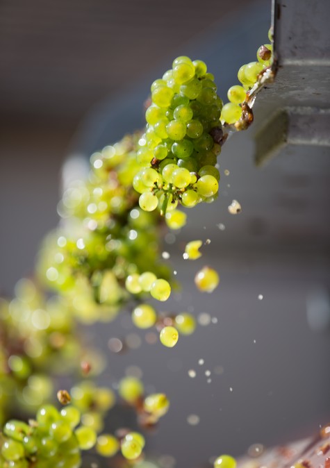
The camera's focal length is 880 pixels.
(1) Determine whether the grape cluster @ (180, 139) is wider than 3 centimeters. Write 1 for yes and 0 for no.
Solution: 1
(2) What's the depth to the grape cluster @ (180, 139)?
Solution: It's roughly 561 millimeters from the lens.
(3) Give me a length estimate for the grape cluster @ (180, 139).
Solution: Probably 105 millimeters.
